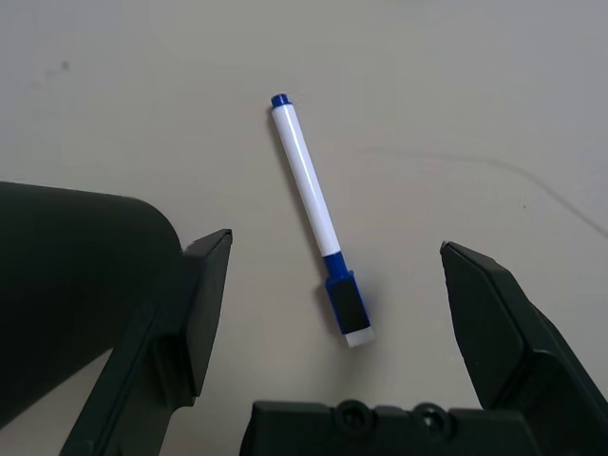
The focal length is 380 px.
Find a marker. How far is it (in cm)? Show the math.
Pixel: (319, 216)
Opposite edges: (275, 95), (361, 344)
Apparent size = √((361 − 275)² + (344 − 95)²) = 263 px
Physical size ≈ 12.0 cm
Distance from the camera = focal length × physical size ÷ apparent size = 380 × 12.0 ÷ 263 = 17.3 cm
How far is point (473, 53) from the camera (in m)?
0.163
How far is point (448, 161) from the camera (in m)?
0.167
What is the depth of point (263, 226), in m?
0.179
